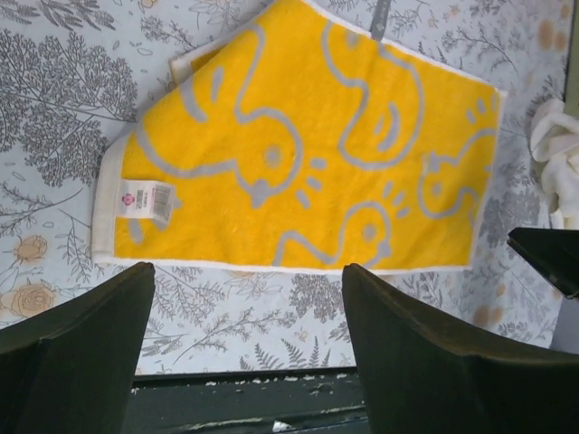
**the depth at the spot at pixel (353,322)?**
It's about 13.7 cm away.

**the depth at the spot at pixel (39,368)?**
It's about 6.7 cm away.

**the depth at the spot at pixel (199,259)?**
It's about 33.1 cm away.

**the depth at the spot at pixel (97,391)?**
It's about 9.3 cm away.

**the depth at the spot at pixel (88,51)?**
It's about 26.4 cm away.

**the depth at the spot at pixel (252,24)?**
It's about 30.8 cm away.

